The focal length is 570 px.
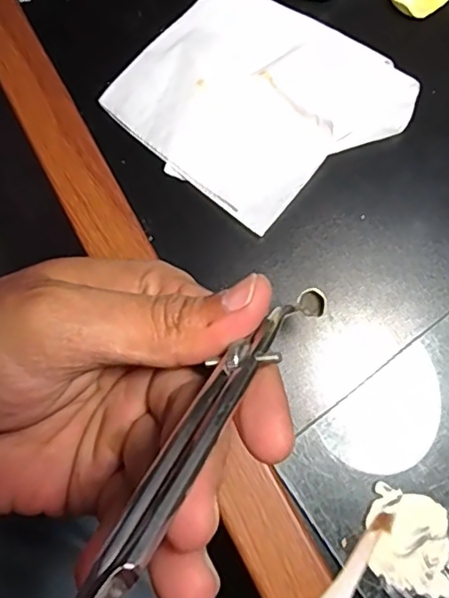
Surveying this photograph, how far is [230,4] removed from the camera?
9.73 inches

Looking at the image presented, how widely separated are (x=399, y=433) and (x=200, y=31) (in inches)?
7.40

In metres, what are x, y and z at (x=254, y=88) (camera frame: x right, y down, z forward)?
(0.013, -0.091, 0.238)

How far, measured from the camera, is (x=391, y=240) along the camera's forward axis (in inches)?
9.08

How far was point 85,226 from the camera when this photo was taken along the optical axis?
23.9 centimetres

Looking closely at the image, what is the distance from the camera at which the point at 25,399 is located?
162 millimetres

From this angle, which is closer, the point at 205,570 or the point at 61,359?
the point at 205,570

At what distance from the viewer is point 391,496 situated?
20.9 cm

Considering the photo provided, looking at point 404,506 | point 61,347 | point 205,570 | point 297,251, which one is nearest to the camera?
point 205,570

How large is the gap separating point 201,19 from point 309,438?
7.26 inches

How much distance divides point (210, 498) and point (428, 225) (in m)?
0.155

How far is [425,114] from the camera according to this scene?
23.7 centimetres

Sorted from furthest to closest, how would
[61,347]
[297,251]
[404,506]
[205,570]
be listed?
[297,251] > [404,506] > [61,347] > [205,570]

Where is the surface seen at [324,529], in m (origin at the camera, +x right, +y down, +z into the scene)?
(0.036, 0.079, 0.210)

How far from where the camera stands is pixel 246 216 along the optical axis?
230mm

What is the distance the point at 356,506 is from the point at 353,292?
0.077m

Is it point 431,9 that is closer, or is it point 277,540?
point 277,540

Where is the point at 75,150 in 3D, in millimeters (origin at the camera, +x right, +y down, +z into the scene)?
(-63, -64, 243)

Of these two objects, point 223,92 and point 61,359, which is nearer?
point 61,359

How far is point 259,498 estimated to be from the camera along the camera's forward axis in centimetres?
21.5

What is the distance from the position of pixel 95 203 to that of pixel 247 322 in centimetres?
11.3

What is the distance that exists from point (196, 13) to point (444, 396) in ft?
0.636

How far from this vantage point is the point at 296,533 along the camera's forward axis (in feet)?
0.692
